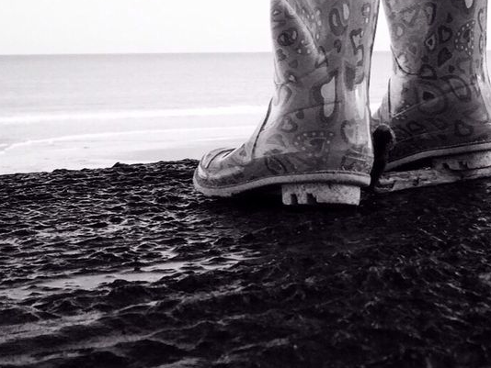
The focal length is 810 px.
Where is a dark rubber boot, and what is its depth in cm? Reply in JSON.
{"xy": [314, 32], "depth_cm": 71.5}
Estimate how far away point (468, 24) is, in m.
0.829
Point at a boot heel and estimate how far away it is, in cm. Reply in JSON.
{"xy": [319, 195], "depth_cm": 71.4}
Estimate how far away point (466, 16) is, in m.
0.829
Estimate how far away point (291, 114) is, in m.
0.726
